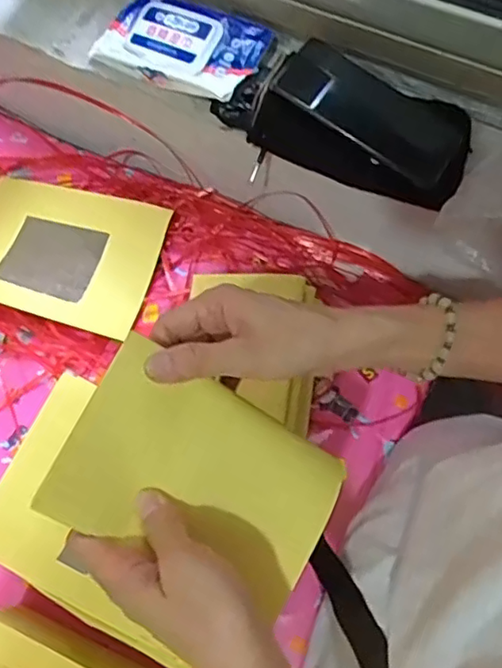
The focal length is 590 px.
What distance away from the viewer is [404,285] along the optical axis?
0.64m

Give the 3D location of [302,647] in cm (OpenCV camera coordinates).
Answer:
(4.6, 28.3, 53.9)

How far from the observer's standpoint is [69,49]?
2.017ft

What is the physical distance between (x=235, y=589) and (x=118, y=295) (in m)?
0.40

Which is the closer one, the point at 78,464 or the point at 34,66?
the point at 78,464

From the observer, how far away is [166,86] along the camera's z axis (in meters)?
0.58

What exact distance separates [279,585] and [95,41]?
1.801ft

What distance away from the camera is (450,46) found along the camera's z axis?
503 mm

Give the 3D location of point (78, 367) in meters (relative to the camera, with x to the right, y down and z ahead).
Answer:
(-0.180, 0.035, 0.620)

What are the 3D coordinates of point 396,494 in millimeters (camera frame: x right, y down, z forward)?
(111, 123, 457)

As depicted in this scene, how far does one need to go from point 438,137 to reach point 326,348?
320mm

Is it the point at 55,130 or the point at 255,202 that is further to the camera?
the point at 55,130

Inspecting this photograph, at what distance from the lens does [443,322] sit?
14.10 inches

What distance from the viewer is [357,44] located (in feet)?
1.79

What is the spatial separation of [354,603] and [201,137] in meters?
0.46

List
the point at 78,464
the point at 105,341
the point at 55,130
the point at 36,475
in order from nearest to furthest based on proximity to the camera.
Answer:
the point at 78,464
the point at 36,475
the point at 105,341
the point at 55,130

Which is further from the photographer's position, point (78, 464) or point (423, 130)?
point (423, 130)

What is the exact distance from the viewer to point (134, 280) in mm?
640

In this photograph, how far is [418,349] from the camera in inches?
14.28

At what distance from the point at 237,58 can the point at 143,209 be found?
18.8 cm

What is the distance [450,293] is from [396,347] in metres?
0.32

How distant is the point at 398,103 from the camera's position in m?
0.55

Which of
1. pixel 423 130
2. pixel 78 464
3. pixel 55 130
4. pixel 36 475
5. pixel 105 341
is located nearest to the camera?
pixel 78 464
